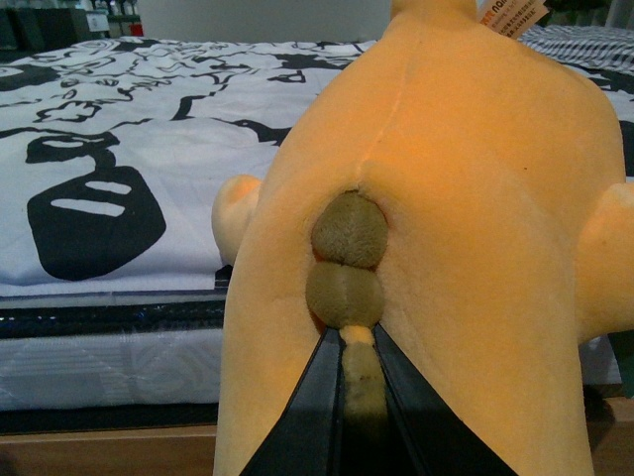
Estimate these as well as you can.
Query: Where along the depth axis is the point at x=245, y=73, counting from the camera? Use a full sentence.
Result: The point at x=245, y=73 is at a depth of 66.9 centimeters.
Query: camera to the mattress at x=110, y=368 distance pls
Use a full sentence.
Result: The estimated depth of the mattress at x=110, y=368 from the camera is 20.9 centimeters.
Query: Looking at this photo, what's the depth of the point at x=205, y=358? Use a full sentence.
Result: The distance from the camera to the point at x=205, y=358 comes out to 20.8 centimeters.
Query: What's the straight distance from the point at x=205, y=358 over to the mattress at x=110, y=368? Use a full sentence.
Result: Measured point to point, the point at x=205, y=358 and the mattress at x=110, y=368 are 5.2 centimeters apart.
Query: how far away is the point at x=549, y=398 from the camera in this shot
Use a full sentence.
Result: The distance between the lens and the point at x=549, y=398 is 9.9 centimeters.
Query: I'm trying to tell which is farther from the camera, the point at x=540, y=408 or the point at x=17, y=292. Use a full sentence.
Result: Checking the point at x=540, y=408 against the point at x=17, y=292, the farther from the camera turns out to be the point at x=17, y=292.
Query: Which of the point at x=265, y=262 and the point at x=60, y=435 is at the greater distance from the camera? Use a full sentence.
Result: Between the point at x=265, y=262 and the point at x=60, y=435, the more distant from the lens is the point at x=60, y=435.
